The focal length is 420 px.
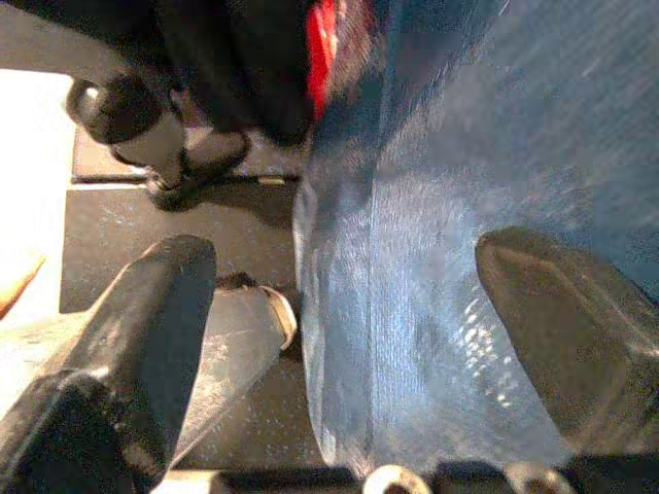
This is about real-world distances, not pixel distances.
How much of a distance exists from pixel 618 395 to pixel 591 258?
25 mm

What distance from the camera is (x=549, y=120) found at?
0.09 meters

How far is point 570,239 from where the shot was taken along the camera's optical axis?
72 millimetres

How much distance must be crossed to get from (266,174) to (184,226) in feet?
0.55

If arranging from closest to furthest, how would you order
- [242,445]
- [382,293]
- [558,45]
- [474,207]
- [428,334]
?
[558,45], [474,207], [428,334], [382,293], [242,445]

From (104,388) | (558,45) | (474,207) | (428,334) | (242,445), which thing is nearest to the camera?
(104,388)

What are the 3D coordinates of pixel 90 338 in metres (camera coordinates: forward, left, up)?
(0.063, 0.037, -0.015)

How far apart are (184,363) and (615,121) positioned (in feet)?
0.28

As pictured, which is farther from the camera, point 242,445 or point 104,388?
point 242,445

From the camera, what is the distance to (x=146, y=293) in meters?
0.07

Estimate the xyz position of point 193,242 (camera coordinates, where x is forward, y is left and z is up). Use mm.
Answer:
(100, 33, 0)

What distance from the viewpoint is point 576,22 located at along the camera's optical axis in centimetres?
7.4

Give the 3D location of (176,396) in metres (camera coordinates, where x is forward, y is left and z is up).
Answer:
(0.069, 0.025, -0.026)

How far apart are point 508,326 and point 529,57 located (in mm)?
59

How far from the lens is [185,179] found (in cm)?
66.4

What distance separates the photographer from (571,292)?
0.235ft

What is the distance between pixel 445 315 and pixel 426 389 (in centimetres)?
3.7

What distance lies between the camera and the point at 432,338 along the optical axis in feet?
0.53

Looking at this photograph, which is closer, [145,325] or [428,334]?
[145,325]

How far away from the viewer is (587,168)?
0.07 metres

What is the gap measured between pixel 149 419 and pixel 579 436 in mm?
72

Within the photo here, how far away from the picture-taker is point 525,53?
0.286ft

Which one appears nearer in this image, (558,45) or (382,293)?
(558,45)
